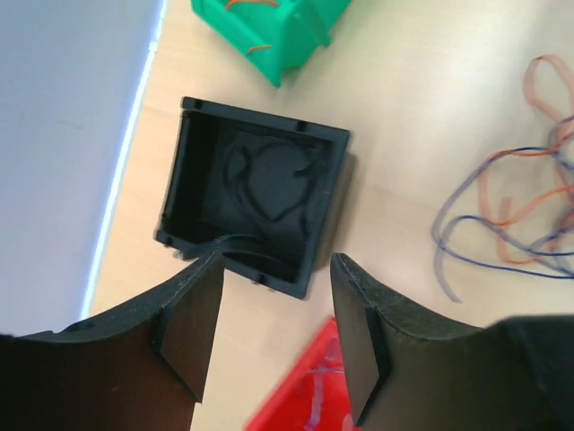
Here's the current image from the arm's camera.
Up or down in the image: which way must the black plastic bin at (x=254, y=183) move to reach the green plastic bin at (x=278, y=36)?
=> up
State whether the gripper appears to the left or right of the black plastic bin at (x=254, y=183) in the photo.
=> right
